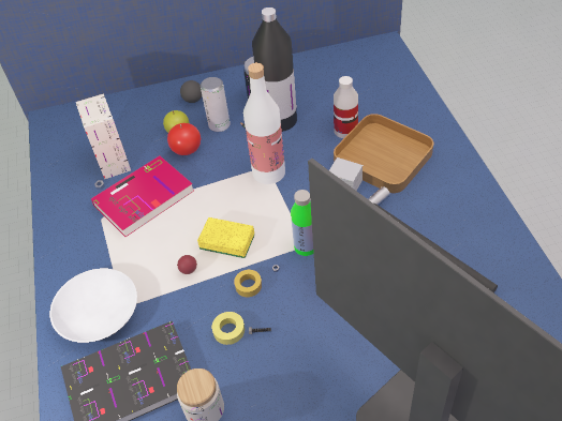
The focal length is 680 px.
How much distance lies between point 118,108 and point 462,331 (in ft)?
3.83

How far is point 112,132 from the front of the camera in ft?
4.89

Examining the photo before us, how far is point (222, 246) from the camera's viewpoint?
139.3 cm

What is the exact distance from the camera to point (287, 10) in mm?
1729

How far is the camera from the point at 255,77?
1326mm

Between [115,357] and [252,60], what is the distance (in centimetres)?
78.0

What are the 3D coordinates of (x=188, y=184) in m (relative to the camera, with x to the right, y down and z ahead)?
(-0.206, -0.058, 1.515)

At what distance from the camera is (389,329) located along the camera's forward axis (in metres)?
1.03

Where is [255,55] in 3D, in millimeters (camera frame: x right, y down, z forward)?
(-55, -344, 1488)

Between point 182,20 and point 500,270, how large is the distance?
96.3 centimetres

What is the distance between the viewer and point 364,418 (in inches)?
45.50

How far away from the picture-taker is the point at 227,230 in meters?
1.42

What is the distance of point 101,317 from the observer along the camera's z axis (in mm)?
1333

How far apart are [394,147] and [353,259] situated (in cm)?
64.3

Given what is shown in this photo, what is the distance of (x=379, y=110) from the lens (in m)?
1.66

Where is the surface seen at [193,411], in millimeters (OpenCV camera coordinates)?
(-143, 331, 1123)
